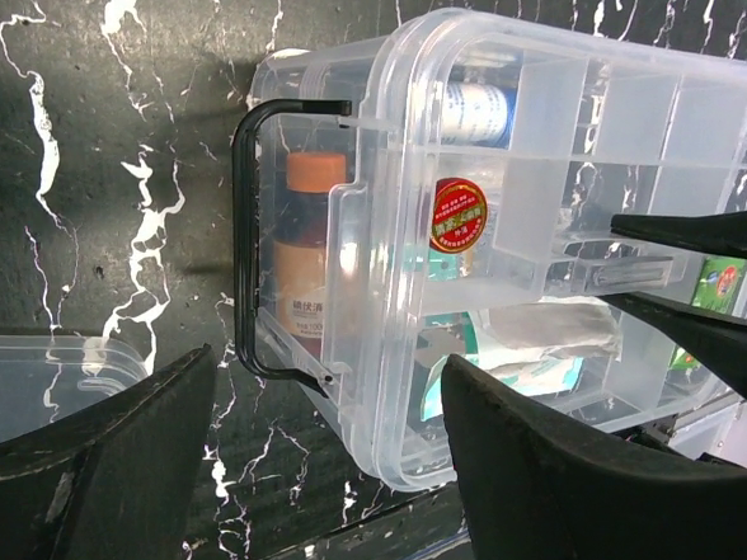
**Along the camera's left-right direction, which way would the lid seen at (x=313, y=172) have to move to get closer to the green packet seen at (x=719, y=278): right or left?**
Right

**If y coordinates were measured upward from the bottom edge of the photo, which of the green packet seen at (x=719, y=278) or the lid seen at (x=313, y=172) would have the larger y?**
The lid

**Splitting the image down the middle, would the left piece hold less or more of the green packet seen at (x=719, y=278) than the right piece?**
Less

